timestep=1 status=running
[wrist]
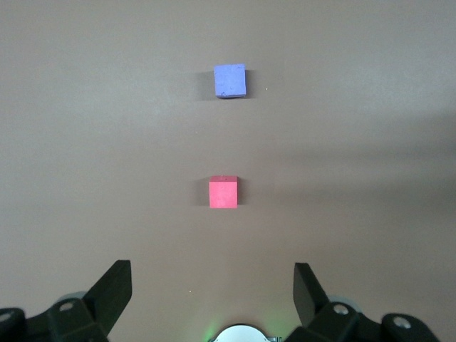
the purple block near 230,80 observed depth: 55 cm
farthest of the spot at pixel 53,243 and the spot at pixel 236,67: The spot at pixel 53,243
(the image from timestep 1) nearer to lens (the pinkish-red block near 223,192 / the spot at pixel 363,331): The spot at pixel 363,331
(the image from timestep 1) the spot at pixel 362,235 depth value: 67 cm
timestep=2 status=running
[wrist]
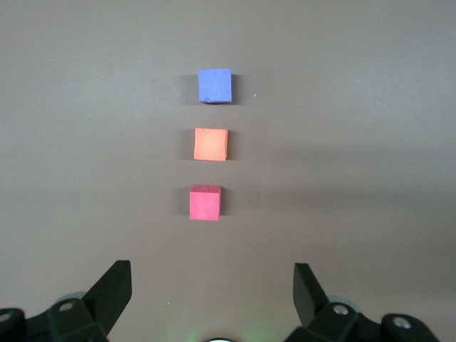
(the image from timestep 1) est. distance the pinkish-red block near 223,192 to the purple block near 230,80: 23 cm
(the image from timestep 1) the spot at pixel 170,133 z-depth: 63 cm
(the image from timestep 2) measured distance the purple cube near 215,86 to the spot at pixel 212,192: 21 cm
